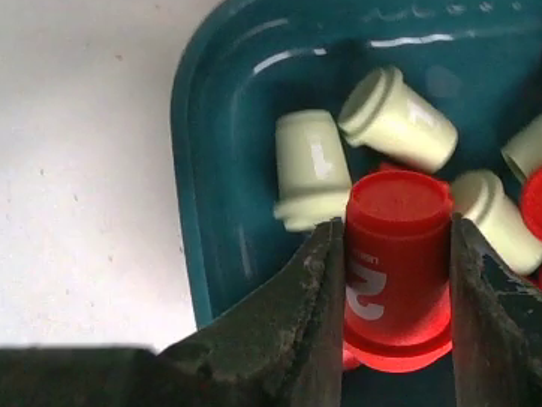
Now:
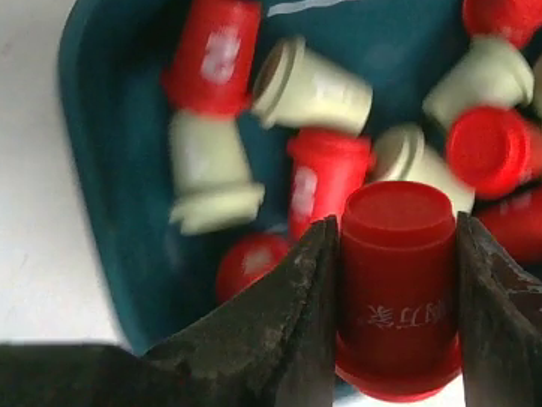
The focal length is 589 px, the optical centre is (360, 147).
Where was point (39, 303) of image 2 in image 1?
[119, 297]
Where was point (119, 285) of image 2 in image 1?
[203, 295]
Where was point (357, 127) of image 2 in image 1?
[438, 163]
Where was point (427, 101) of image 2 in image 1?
[508, 147]
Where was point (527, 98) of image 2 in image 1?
out of view
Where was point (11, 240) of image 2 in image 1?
[101, 235]
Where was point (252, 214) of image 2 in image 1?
hidden
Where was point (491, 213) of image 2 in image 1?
out of view
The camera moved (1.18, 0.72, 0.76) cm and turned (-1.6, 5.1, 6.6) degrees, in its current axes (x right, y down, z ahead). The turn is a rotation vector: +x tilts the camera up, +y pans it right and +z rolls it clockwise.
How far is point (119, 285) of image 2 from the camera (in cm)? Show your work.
Same point in image 1: (203, 295)
Lens distortion: small
With the camera's turn undone = (203, 295) rotated by (1.6, -5.1, -6.6) degrees = (165, 302)
Disparity in x = 165 − 119 = 46 px
Pixels from centre = 165 − 360 = -195 px
Depth = (focal length × move right − pixels from centre × move ahead) / disparity = (589 × 1.18 − (-195) × 0.76) / 46 = (695.02 − (-148.2)) / 46 = 843.22 / 46 = 18.3 cm
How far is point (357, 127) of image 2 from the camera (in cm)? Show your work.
Same point in image 1: (438, 163)
Lens distortion: small
With the camera's turn undone = (438, 163) rotated by (1.6, -5.1, -6.6) degrees = (386, 141)
Disparity in x = 386 − 357 = 29 px
Pixels from centre = 386 − 360 = 26 px
Depth = (focal length × move right − pixels from centre × move ahead) / disparity = (589 × 1.18 − 26 × 0.76) / 29 = (695.02 − 19.76) / 29 = 675.26 / 29 = 23.3 cm
